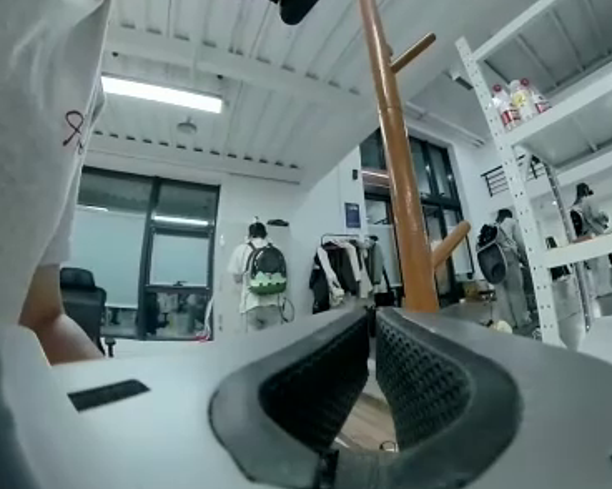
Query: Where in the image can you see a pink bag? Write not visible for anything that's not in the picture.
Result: not visible
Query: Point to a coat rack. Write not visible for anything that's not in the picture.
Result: (x=399, y=153)
